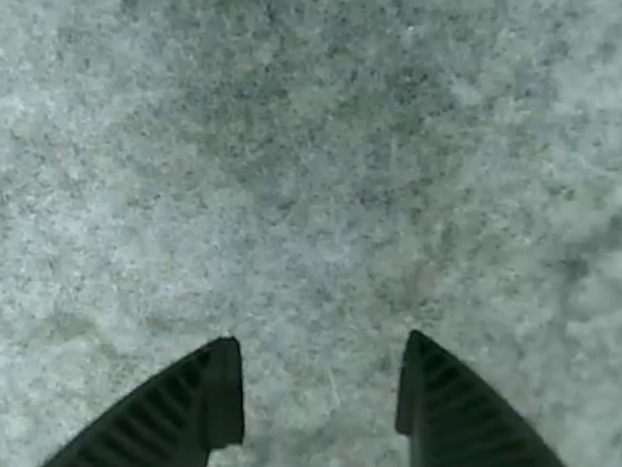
The spot at pixel (618,235) has a depth from the camera of 15.8 cm.
Measured from the camera, the spot at pixel (111,188) is 15.1 cm away.
The estimated depth of the spot at pixel (610,292) from the camera is 16.1 cm.
The estimated depth of the spot at pixel (412,142) from the camera is 15.1 cm.
The image puts the spot at pixel (132,266) at a depth of 15.6 cm.
The camera is separated from the spot at pixel (215,297) by 15.9 cm.
In the real scene, the spot at pixel (412,142) and the spot at pixel (111,188) are separated by 6.6 cm, point to point.
